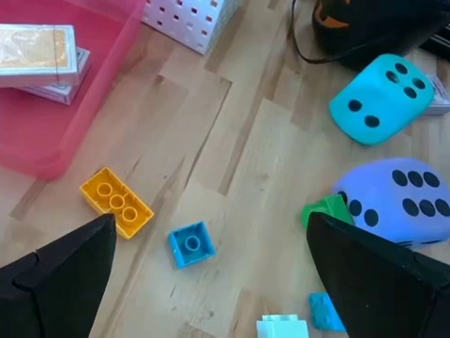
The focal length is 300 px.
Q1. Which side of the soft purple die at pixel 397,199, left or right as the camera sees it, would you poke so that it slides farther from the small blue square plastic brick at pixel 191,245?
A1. left

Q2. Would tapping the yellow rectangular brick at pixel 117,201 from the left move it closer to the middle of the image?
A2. yes

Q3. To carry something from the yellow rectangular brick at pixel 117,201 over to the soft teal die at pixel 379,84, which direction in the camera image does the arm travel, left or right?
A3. right

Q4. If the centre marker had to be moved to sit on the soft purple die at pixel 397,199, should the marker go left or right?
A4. right

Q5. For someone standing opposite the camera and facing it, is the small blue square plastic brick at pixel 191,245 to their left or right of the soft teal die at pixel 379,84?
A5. right

